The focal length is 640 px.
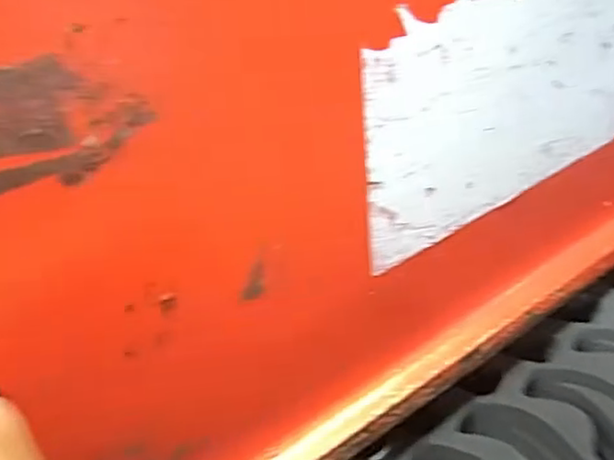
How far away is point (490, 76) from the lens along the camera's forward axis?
35.5cm

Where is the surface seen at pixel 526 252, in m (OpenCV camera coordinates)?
(0.176, 0.018, 0.502)

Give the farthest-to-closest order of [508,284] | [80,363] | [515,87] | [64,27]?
[508,284]
[515,87]
[80,363]
[64,27]

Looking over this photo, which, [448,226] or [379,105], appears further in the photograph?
[448,226]

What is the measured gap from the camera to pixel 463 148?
376 millimetres

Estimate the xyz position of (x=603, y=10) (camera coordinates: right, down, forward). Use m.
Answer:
(0.190, -0.140, 0.382)

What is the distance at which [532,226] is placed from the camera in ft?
1.654

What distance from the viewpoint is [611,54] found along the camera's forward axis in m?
0.418

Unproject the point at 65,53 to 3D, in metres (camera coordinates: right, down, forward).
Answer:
(-0.081, -0.061, 0.226)

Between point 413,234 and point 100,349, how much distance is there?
0.603ft

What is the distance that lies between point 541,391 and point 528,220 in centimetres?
14.6

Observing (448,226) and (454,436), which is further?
(454,436)

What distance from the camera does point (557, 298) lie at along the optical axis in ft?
1.659

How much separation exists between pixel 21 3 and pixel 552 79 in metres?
0.308

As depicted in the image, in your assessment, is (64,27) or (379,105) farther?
(379,105)

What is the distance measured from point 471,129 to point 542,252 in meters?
0.183

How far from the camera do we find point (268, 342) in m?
0.377

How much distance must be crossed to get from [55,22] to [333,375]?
285mm

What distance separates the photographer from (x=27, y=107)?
230 millimetres

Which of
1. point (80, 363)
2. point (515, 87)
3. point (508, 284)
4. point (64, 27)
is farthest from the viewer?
point (508, 284)

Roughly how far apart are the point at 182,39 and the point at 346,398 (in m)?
0.279

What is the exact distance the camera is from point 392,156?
0.347 m

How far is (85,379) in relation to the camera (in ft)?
1.024
